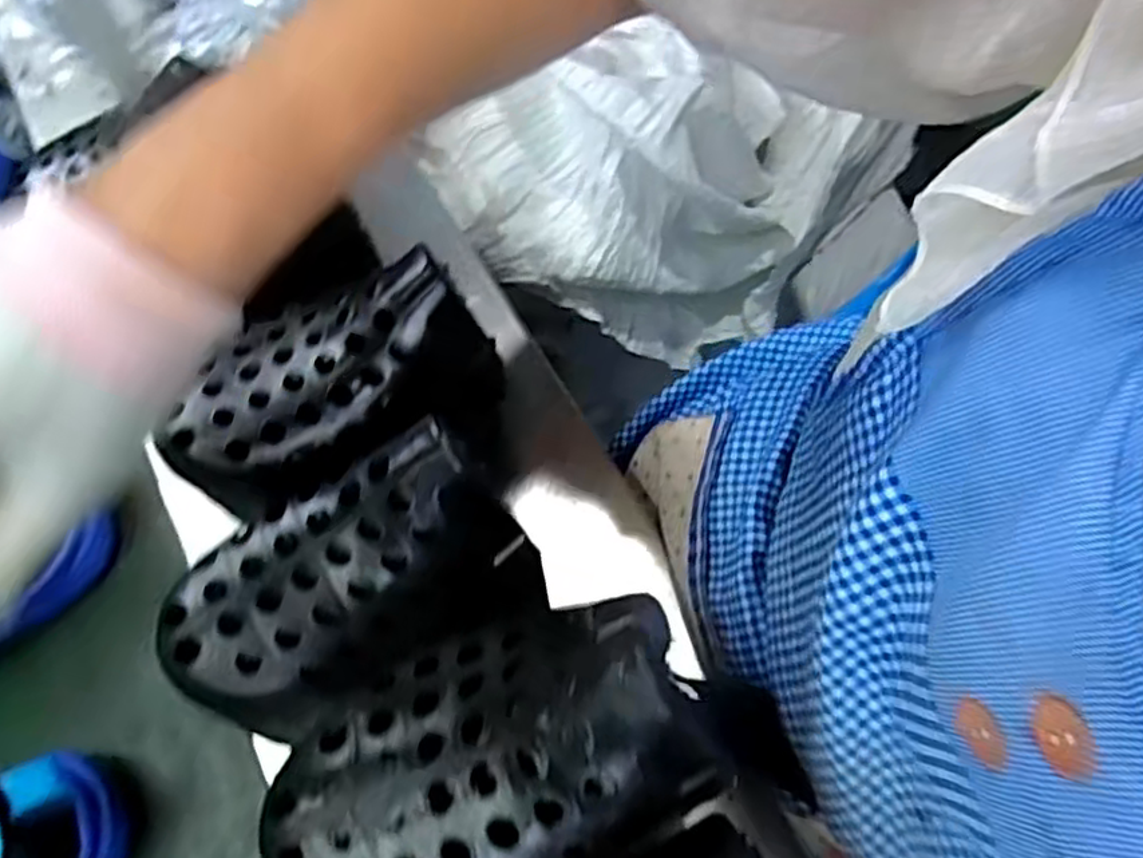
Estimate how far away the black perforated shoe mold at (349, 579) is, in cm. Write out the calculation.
Edges: (175, 686), (498, 496)
Physical size: about 15.1 cm
Size in pixels = sqrt((498 - 175)^2 + (686 - 496)^2) = 375 px
Focal length: about 830 px
Distance = focal length * physical size / size in pixels = 830 * 15.1 / 375 = 33.4 cm
